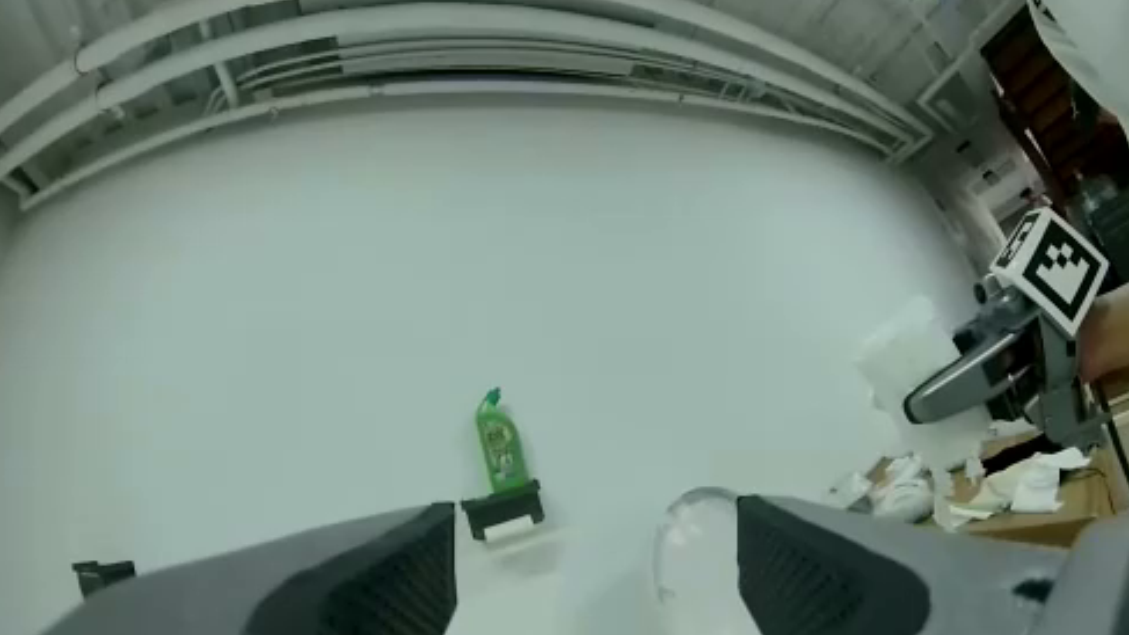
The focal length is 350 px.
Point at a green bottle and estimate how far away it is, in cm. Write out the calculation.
Pixel: (497, 432)
Endpoints: (488, 395), (512, 489)
Size in pixels = √((512 − 488)² + (489 − 395)²) = 97 px
Real size ≈ 22.4 cm
Depth = focal length × real size / size in pixels = 350 × 22.4 / 97 = 80.8 cm
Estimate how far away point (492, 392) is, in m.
0.804
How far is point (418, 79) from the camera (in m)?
1.063
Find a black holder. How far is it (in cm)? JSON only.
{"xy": [497, 508], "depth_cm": 70.4}
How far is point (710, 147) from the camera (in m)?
1.553
